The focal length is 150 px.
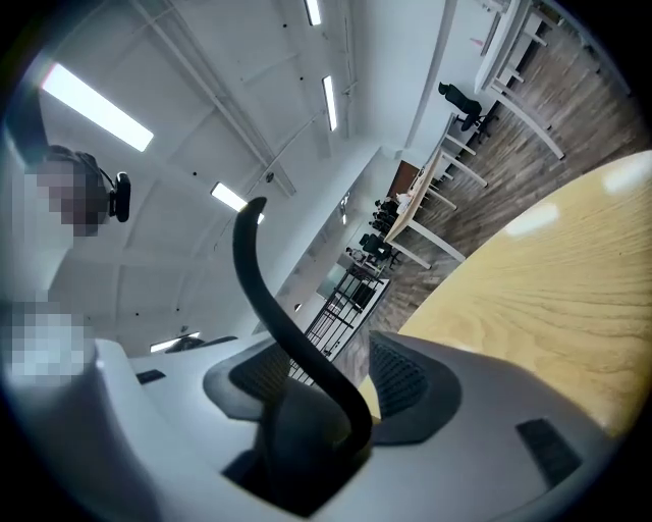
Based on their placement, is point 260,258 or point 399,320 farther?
point 260,258

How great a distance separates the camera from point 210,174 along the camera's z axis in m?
2.206

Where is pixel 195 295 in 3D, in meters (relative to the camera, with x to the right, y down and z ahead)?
(-3.562, 0.967, 3.344)

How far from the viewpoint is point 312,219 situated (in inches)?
165.29

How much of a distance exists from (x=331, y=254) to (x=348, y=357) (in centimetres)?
320.3

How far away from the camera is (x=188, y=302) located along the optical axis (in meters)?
3.258

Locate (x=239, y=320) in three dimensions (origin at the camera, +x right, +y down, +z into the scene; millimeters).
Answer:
(-2760, 1939, 4297)

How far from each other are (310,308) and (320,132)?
5.458 meters

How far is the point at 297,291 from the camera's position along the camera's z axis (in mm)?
5321

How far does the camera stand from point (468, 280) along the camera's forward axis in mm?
208

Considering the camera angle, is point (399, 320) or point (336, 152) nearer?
point (399, 320)

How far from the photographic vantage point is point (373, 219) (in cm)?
502.9

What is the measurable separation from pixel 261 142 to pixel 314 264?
12.583 ft

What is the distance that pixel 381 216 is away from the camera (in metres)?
4.865

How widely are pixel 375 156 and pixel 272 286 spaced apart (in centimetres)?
549.9

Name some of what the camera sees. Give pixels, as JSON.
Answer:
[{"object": "thin curved black handle", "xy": [290, 327]}]

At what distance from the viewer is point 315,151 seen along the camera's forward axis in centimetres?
390.3

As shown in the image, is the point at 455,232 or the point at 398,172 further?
the point at 398,172
